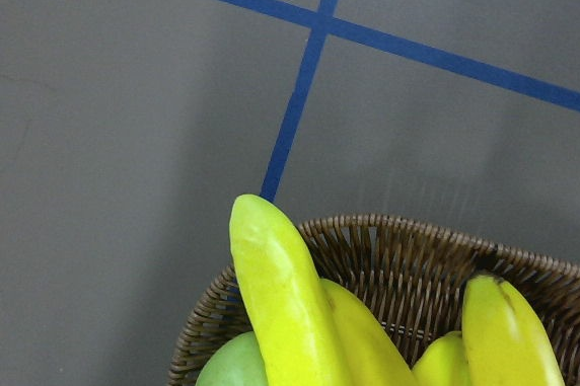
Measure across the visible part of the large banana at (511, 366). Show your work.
Real size ≈ 3.6 cm
Opposite edges: (471, 377), (555, 356)
Apparent size = √((555 - 471)² + (377 - 356)²) = 87 px
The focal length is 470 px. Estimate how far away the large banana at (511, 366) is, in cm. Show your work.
Distance = focal length · real size / apparent size = 470 · 3.6 / 87 = 19.4 cm
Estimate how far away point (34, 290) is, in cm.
32.0
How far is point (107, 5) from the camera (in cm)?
29.9
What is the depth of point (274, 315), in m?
0.19
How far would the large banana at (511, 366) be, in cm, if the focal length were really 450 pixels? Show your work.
Distance = focal length · real size / apparent size = 450 · 3.6 / 87 = 18.6 cm
